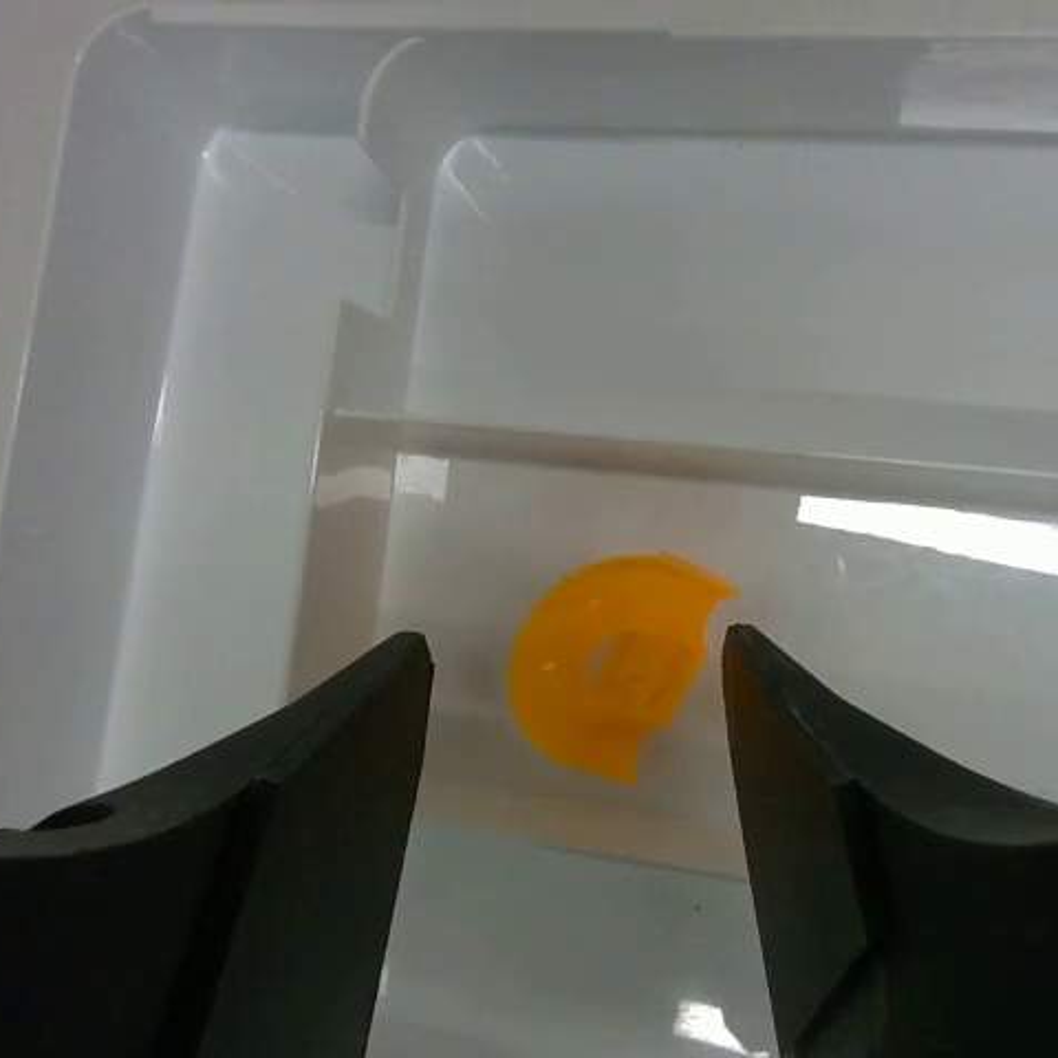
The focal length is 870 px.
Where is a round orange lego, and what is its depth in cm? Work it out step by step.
Position in the image: (613, 662)
Opposite edges: (549, 757), (661, 555)
Span in pixels = √((661 - 549)² + (757 - 555)²) = 231 px
Physical span ≈ 4.9 cm
Depth = focal length · physical span / span in pixels = 870 · 4.9 / 231 = 18.5 cm
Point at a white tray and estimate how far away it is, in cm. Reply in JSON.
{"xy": [228, 155], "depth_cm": 22.8}
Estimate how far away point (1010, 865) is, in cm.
4.5
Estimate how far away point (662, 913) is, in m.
0.191
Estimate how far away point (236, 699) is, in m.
0.216
